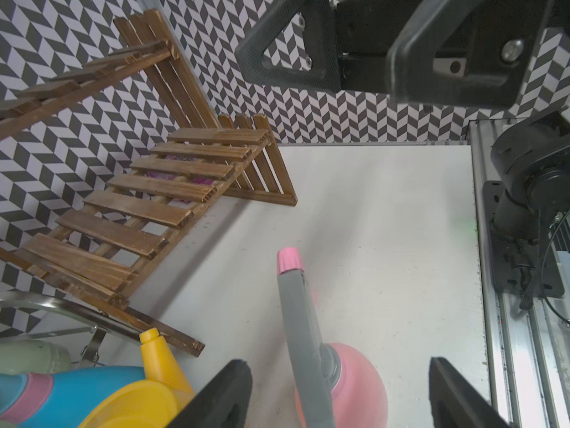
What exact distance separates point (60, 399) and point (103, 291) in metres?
0.079

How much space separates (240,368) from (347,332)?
0.245m

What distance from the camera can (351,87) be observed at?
15.0 centimetres

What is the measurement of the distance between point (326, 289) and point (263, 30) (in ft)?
0.951

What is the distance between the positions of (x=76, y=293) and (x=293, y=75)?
0.281 meters

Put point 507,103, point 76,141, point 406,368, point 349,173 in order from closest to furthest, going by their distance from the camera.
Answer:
point 507,103 < point 406,368 < point 349,173 < point 76,141

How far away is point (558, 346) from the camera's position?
0.701 feet

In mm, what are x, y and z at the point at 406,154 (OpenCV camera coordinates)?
(254, -114, 472)

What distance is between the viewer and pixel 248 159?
0.354 metres

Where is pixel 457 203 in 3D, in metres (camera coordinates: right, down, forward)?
(0.285, -0.016, 0.363)

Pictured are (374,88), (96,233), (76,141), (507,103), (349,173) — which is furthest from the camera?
(76,141)

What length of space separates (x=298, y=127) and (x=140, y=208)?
20.15 inches

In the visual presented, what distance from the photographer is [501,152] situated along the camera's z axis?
0.822 feet

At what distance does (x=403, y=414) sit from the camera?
0.743 feet

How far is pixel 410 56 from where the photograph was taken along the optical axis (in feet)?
0.264

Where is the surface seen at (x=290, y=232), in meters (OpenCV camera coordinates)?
(0.014, 0.033, 0.429)

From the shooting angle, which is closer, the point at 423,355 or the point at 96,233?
the point at 423,355

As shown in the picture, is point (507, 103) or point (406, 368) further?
point (406, 368)

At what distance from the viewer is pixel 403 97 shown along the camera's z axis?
8.8 centimetres

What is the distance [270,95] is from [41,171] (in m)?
0.519

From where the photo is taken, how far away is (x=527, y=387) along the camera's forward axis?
8.02 inches

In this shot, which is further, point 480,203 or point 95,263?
point 480,203

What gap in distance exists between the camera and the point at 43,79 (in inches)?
20.46
